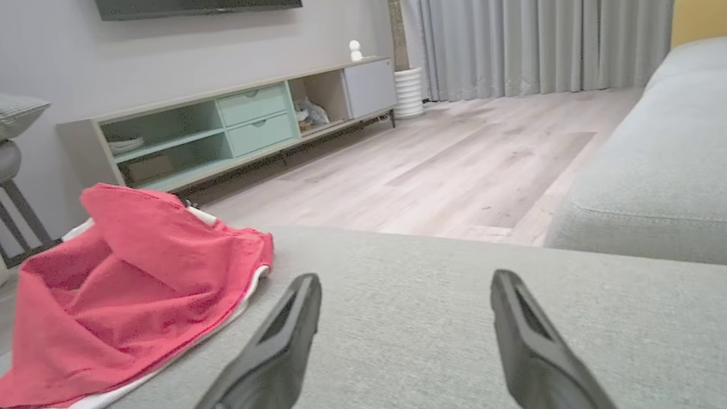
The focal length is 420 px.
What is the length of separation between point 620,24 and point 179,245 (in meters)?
3.56

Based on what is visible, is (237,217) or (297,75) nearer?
(237,217)

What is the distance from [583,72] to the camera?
3.24 meters

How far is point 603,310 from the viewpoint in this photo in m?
0.26

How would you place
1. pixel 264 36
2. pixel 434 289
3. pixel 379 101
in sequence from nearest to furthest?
1. pixel 434 289
2. pixel 264 36
3. pixel 379 101

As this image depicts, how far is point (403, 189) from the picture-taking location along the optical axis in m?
1.81

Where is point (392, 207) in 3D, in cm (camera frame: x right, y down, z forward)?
(11.2, 1.4, 163.4)

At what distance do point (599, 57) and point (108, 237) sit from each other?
359.2 cm

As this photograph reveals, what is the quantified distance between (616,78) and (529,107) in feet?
2.50

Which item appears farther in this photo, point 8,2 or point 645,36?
point 645,36

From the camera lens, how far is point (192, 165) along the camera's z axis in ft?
7.37

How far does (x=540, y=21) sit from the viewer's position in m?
3.32

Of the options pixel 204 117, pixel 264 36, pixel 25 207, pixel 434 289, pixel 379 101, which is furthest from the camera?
pixel 379 101

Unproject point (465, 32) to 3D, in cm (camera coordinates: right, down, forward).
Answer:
(87.6, -146.9, 372.2)

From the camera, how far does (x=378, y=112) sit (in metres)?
3.01

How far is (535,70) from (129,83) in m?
2.88

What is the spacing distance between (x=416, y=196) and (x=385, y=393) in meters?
1.48

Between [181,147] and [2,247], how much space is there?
87.0 cm

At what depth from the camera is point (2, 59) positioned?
176.4 centimetres

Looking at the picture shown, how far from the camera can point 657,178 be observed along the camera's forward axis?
1.714 ft

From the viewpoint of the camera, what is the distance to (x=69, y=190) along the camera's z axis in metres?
1.93

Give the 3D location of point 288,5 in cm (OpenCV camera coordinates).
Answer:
(-44.6, -119.9, 274.3)

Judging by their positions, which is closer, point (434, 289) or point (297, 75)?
point (434, 289)
